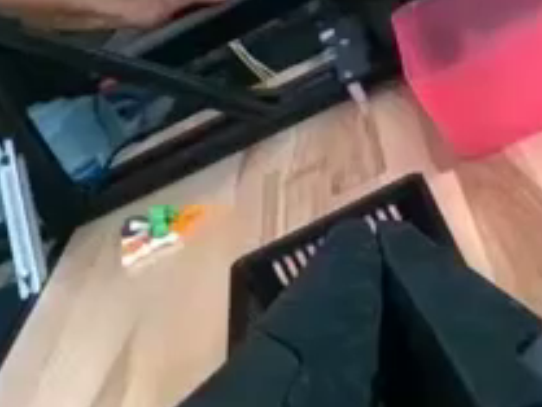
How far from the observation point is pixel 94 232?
799mm

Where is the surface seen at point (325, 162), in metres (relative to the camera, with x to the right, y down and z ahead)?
(0.044, -0.034, 0.664)

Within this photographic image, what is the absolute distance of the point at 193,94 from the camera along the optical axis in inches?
30.39

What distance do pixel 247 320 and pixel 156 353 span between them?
0.14m

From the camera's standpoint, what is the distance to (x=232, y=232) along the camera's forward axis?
641 millimetres

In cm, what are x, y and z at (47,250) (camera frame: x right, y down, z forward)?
(-21.1, 4.2, 81.8)

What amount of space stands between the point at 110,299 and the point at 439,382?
0.59m

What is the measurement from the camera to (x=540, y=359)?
69mm

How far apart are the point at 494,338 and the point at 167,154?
777 mm

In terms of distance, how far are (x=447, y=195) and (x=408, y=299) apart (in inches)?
17.69

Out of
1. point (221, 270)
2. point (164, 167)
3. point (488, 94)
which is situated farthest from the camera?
point (164, 167)

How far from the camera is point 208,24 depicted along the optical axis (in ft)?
3.80

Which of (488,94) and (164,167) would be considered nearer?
(488,94)

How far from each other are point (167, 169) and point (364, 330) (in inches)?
28.99

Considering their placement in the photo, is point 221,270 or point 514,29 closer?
point 221,270

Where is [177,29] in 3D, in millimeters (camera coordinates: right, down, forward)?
(-129, -243, 1163)

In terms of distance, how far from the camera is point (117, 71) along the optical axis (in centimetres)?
76.8

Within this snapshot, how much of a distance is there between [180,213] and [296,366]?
654 millimetres

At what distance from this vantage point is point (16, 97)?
2.582 feet

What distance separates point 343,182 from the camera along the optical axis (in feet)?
2.02

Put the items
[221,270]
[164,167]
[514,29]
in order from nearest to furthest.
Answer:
[221,270], [514,29], [164,167]

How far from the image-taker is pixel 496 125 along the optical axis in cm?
52.9

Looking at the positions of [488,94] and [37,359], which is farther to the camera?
[37,359]
